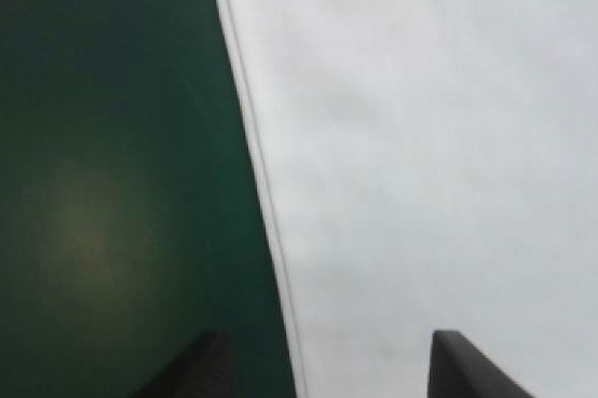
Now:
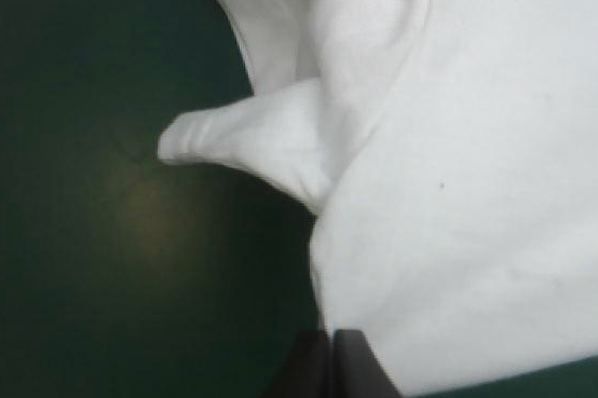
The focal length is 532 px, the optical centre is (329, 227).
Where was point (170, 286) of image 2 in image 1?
out of view
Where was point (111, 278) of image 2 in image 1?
out of view
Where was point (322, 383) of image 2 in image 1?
on the gripper
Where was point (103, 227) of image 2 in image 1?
out of view
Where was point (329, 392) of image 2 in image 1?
on the gripper
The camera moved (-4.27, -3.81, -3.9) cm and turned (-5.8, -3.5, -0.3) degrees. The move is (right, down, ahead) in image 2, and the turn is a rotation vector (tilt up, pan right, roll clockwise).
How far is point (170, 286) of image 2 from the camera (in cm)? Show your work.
In image 1: out of view, so can't triangulate
Depth by eye ≈ 21.4 cm
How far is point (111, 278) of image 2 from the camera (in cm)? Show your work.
In image 1: out of view, so can't triangulate
Depth by eye ≈ 21.5 cm
